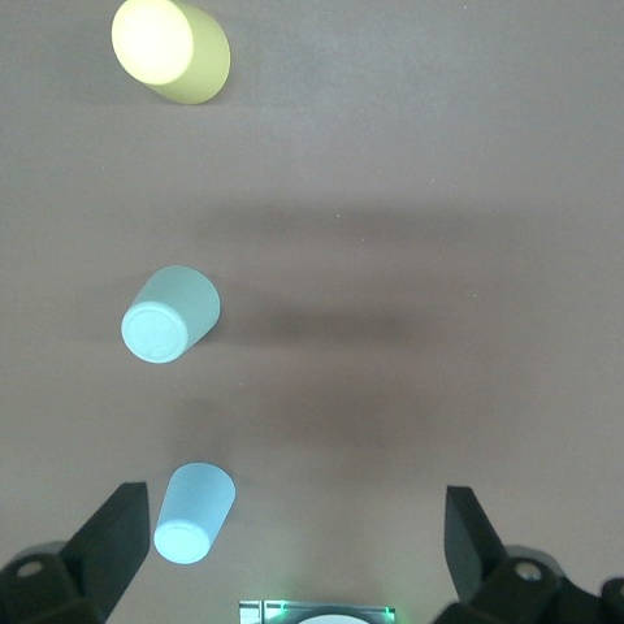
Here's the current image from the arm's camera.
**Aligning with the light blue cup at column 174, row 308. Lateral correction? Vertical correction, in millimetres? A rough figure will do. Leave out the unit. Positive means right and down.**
(-118, -35)

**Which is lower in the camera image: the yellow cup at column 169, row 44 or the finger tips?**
the finger tips

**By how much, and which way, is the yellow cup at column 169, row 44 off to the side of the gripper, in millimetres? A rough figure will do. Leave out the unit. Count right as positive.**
-102

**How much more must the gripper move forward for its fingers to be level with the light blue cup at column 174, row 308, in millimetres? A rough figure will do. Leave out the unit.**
253

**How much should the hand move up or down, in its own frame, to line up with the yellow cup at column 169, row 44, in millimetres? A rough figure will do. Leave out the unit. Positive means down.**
-223

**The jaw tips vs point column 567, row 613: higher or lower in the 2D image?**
higher

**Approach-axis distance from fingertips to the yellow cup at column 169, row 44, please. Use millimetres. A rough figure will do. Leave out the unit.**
209

